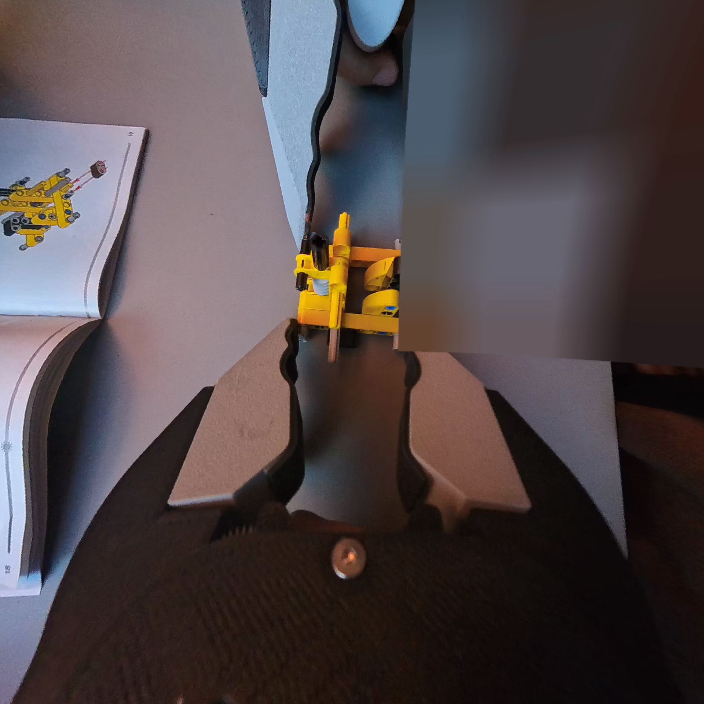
- how far behind the point at [615, 531], depth-wise, is the point at [37, 142]? [cm] Number only.
= 3.0
- how far behind the point at [110, 246], depth-wise, is the point at [253, 78]? [cm] Number only.
= 3.9
- how far behind the point at [316, 138], depth-wise, is the point at [81, 67]? [cm] Number only.
= 5.5
